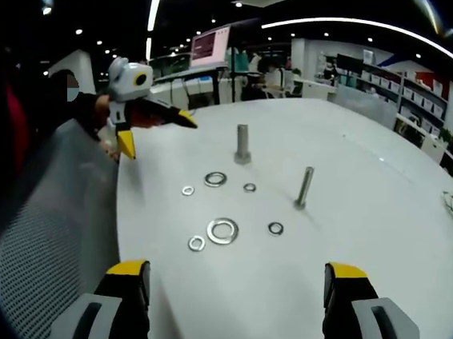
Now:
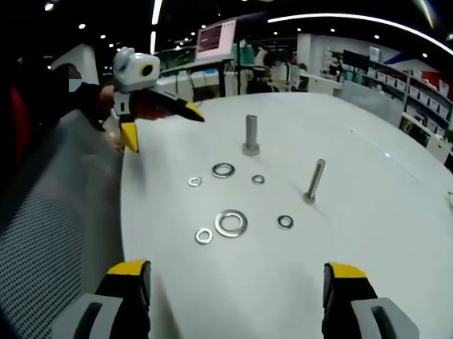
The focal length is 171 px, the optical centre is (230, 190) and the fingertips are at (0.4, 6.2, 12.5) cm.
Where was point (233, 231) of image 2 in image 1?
[224, 238]
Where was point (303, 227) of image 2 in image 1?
[294, 233]
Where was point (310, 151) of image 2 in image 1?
[301, 156]
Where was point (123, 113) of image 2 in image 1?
[119, 121]
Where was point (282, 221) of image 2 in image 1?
[273, 228]
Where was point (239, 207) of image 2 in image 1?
[231, 215]
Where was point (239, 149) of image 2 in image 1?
[231, 158]
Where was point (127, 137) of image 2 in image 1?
[124, 144]
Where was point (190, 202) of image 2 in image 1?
[184, 211]
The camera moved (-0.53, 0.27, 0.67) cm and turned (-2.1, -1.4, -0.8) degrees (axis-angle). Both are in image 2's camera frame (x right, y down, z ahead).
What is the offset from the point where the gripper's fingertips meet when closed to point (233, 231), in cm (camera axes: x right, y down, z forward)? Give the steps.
Match in image 1: (224, 238)
Lens distortion: small
With the camera's turn undone = (224, 238) rotated by (2.1, 1.4, 0.8) degrees = (228, 231)
Parallax in x = 228 - 233 = -5 px, too small to triangulate
Depth by eye ≈ 17.8 cm
Right of the camera = (x - centre x) · depth / focal length = (233 - 230) · 17.8 / 171 = 0.3 cm
Down from the camera = (y - centre y) · depth / focal length = (231 - 190) · 17.8 / 171 = 4.3 cm
Offset = (right, down, depth) - fingertips = (0.3, 4.3, 17.8) - (0.4, 6.2, 12.5) = (-0.1, -1.9, 5.3) cm
If I closed now, would that point be between the fingertips? no
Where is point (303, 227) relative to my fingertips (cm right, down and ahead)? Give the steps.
Match in image 1: (294, 233)
Lens distortion: small
With the camera's turn undone = (294, 233) rotated by (2.1, 1.4, 0.8) degrees = (298, 228)
Parallax in x = 298 - 303 = -5 px, too small to triangulate
Depth by eye ≈ 17.5 cm
Right of the camera ≈ 8.2 cm
Down from the camera ≈ 4.1 cm
Offset = (right, down, depth) - fingertips = (8.2, 4.1, 17.5) - (0.4, 6.2, 12.5) = (7.8, -2.1, 5.0) cm
If I closed now, would that point be between the fingertips? no
